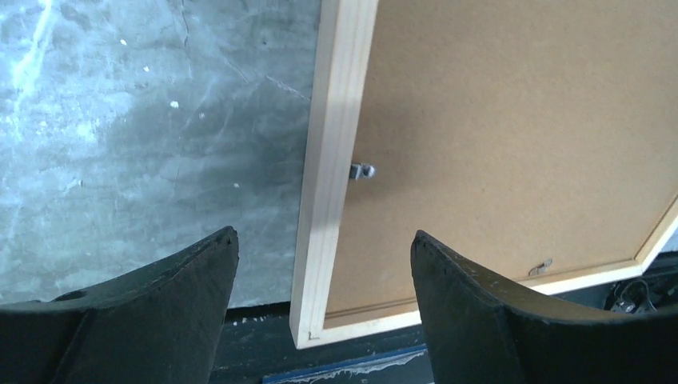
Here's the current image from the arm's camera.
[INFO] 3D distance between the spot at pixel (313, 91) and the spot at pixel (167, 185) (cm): 7.6
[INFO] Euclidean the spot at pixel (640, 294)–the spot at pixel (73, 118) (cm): 50.7
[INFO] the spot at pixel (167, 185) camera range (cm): 15.1
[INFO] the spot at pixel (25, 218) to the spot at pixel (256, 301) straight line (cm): 11.5
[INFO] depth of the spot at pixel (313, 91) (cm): 15.2
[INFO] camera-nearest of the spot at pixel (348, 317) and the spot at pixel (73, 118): spot at pixel (73, 118)
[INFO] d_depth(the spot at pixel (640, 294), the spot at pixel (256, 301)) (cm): 16.4
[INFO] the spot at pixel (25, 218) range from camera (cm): 13.9
